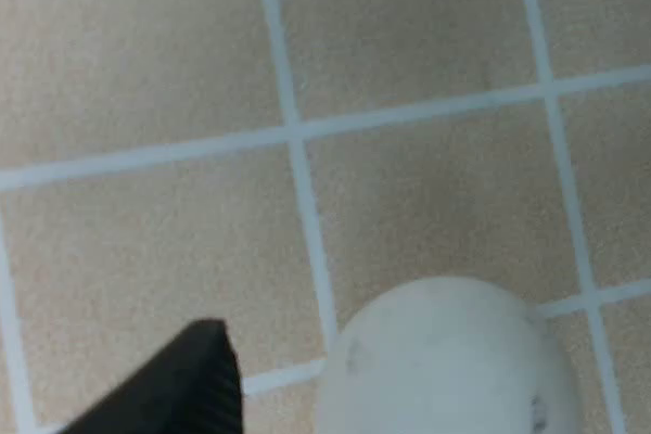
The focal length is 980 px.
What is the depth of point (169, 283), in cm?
16.0
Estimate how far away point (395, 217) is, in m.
0.173
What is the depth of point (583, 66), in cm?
18.8
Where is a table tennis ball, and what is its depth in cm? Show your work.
Pixel: (446, 412)
Opposite edges: (317, 401), (578, 401)
Apparent span = 578 − 317 = 261 px
Physical span ≈ 3.9 cm
Distance from the camera = focal length × physical span / apparent span = 980 × 3.9 / 261 = 14.6 cm
